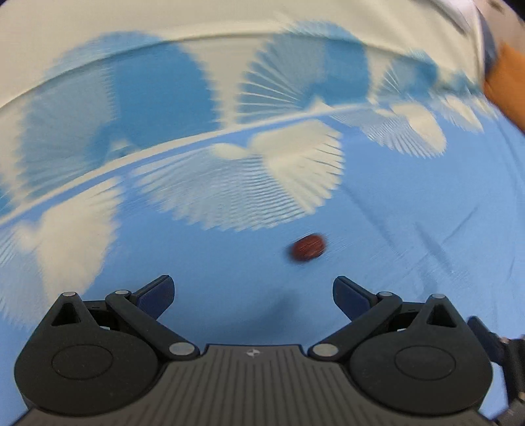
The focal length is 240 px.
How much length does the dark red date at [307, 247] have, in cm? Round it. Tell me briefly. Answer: In real life, the dark red date at [307, 247] is about 4 cm long.
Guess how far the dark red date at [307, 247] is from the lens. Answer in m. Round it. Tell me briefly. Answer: The camera is separated from the dark red date at [307, 247] by 0.21 m.
